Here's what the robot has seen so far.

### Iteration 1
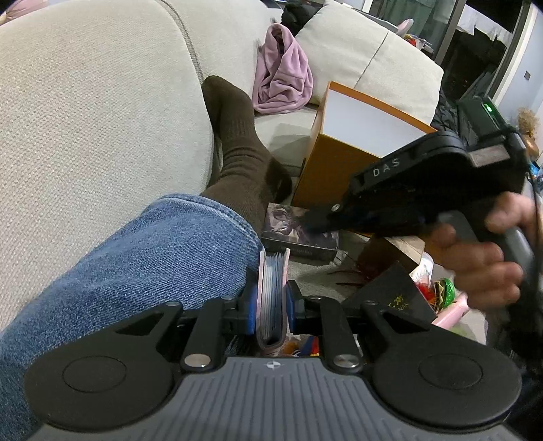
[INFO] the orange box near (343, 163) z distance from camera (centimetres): 27
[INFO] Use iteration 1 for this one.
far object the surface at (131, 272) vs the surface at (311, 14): surface at (311, 14)
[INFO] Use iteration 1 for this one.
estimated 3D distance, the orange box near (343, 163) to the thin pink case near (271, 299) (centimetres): 18

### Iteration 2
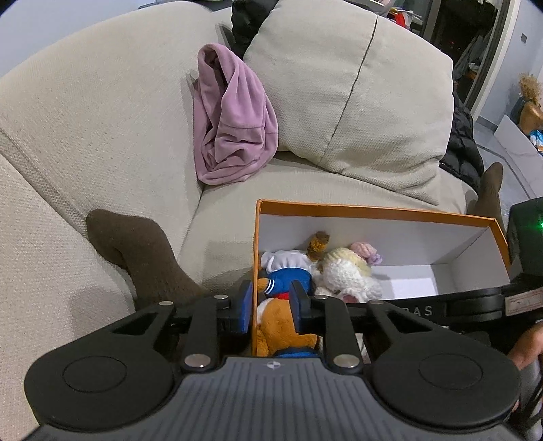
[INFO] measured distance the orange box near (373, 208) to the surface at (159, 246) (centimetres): 20
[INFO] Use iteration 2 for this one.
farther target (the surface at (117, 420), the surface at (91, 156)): surface at (91, 156)

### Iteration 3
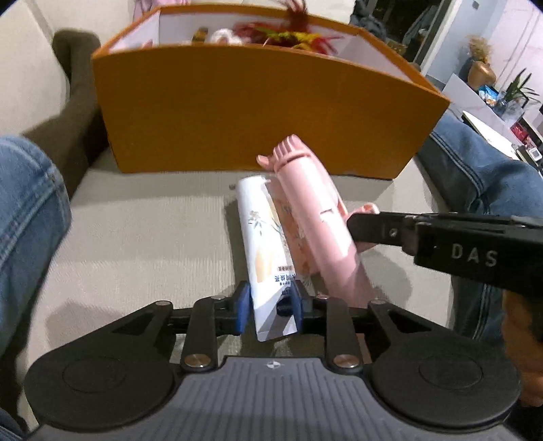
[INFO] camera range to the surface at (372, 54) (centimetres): 26
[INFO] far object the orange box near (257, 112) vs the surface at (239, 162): surface at (239, 162)
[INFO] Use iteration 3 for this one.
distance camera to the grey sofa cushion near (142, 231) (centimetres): 18
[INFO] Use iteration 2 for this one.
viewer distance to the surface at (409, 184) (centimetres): 38

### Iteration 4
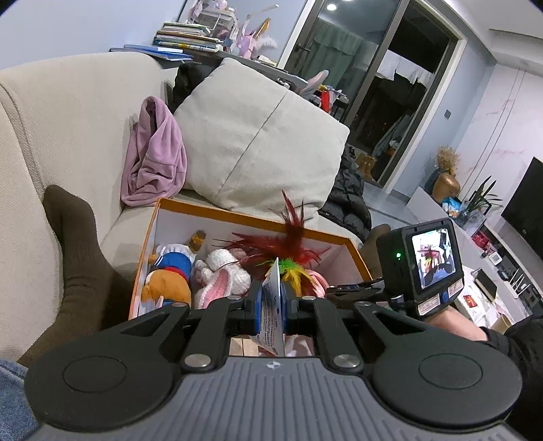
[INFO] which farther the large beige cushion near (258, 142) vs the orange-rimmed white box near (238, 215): large beige cushion
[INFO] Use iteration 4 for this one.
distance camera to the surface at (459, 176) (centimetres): 212
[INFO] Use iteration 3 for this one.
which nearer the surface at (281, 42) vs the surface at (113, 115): surface at (113, 115)
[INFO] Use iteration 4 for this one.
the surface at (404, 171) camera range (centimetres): 254
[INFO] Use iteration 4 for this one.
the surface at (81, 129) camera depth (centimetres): 28
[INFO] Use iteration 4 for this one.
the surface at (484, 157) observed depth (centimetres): 182
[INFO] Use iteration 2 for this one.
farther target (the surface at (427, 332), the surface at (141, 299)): surface at (141, 299)
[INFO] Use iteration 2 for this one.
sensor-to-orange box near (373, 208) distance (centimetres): 22
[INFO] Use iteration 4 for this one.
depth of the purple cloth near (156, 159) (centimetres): 41
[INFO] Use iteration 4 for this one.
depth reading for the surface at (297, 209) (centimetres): 55
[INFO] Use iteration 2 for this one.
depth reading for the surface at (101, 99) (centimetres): 20
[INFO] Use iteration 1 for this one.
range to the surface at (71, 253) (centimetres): 12
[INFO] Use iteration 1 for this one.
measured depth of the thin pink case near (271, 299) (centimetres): 14
